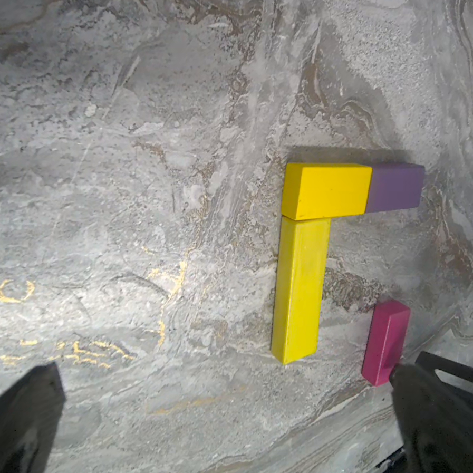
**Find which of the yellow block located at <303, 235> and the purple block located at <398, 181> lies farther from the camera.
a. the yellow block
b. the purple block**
b

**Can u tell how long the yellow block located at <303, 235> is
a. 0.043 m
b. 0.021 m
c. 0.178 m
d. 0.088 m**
d

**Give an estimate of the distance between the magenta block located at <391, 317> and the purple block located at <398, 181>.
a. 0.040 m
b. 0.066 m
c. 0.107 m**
c

